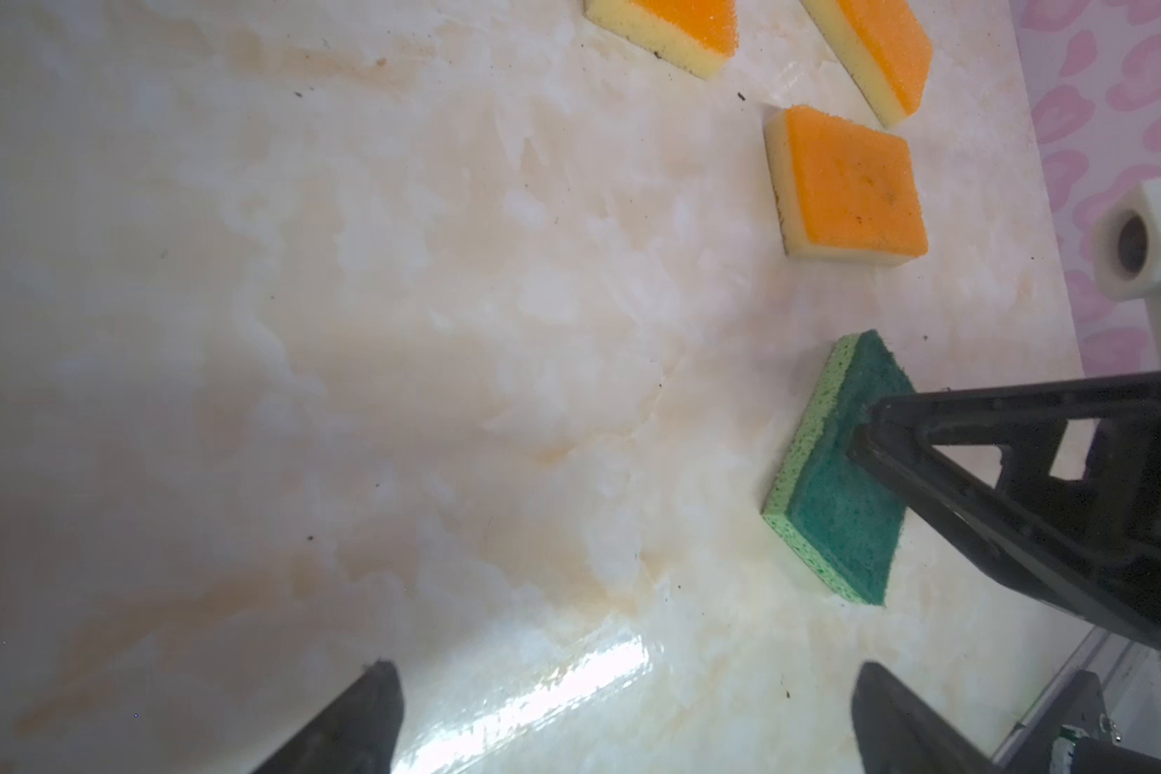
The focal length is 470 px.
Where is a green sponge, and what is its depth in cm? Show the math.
Pixel: (830, 506)
Edges: (818, 574), (876, 332)
Span in pixels = sqrt((876 - 818)^2 + (574 - 332)^2) = 249 px
Real span ≈ 12.5 cm
Distance = focal length * real span / span in pixels = 470 * 12.5 / 249 = 23.6 cm
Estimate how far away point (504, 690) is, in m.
0.150
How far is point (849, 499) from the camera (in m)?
0.226
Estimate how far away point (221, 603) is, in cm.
11.8
